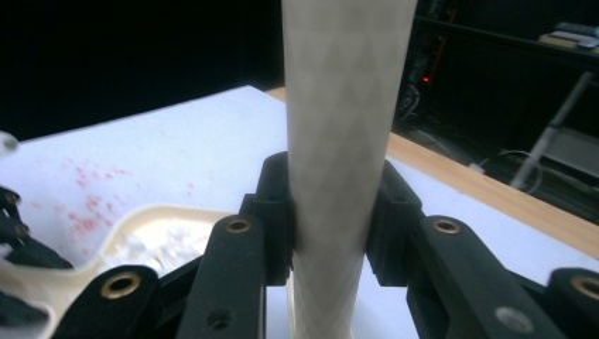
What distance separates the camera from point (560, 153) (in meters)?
1.323

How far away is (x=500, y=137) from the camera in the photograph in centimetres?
151.5

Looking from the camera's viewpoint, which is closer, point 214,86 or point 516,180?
point 214,86

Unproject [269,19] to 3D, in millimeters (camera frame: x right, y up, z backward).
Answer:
(-132, 665, -1355)

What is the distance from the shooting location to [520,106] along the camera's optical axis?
1400mm

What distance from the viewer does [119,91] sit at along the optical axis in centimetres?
97.4

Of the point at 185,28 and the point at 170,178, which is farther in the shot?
the point at 185,28

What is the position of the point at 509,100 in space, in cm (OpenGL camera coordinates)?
(98.9, 32.1, -143.4)

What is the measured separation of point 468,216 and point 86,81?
102.7cm

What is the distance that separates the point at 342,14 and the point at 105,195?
1.067 ft

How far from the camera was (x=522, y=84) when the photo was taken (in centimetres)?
136.8

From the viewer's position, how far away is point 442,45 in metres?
1.679

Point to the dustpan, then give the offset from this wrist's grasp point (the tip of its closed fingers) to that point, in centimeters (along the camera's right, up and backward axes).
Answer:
(163, 233), offset (-12.7, -5.0, -15.4)

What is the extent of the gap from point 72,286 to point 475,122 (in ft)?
5.942

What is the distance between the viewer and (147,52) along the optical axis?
3.283ft

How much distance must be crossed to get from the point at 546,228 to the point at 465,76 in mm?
1503

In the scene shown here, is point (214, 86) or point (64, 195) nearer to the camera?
point (64, 195)

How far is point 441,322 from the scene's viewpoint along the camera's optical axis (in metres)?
0.064
